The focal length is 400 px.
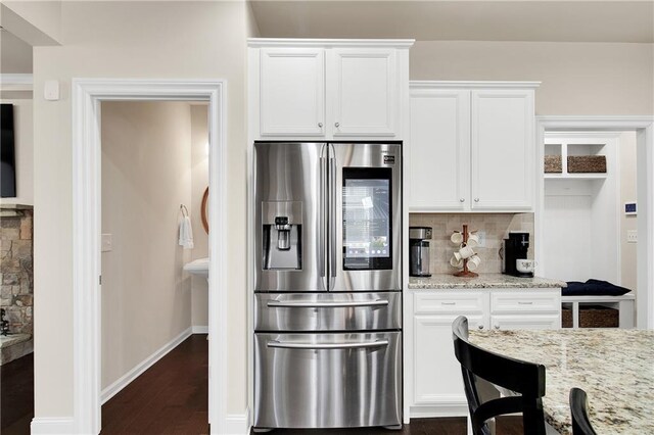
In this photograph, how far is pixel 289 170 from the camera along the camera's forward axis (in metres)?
2.51

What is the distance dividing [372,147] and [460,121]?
85cm

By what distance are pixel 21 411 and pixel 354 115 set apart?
10.1 ft

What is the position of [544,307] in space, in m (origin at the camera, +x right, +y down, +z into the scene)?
(1.49, 0.62, 2.76)

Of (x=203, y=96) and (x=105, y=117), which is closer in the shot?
(x=203, y=96)

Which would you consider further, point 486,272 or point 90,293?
point 486,272

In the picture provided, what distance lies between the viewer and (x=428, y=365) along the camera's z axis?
2672 mm

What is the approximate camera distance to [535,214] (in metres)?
3.33

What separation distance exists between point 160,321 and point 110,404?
111 cm

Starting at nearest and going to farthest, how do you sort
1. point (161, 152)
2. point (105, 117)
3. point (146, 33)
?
point (146, 33) < point (105, 117) < point (161, 152)

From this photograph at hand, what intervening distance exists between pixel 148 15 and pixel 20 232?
2826 mm

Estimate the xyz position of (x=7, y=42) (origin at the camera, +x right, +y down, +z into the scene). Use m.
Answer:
(-2.32, -1.27, 2.92)

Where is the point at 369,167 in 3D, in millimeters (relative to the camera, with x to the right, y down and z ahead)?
(270, -315, 2555)

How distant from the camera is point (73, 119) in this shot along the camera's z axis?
96.3 inches

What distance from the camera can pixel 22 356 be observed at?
3.97 meters

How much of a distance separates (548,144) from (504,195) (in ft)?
8.04

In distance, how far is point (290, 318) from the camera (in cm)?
250

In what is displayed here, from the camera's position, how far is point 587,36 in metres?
3.26

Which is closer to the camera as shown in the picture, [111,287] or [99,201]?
[99,201]

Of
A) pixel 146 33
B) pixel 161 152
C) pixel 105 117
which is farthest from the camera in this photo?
pixel 161 152

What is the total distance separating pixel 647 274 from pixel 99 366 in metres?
4.25

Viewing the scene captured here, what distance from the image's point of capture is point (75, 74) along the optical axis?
2.46 m

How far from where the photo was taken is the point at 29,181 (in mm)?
4043
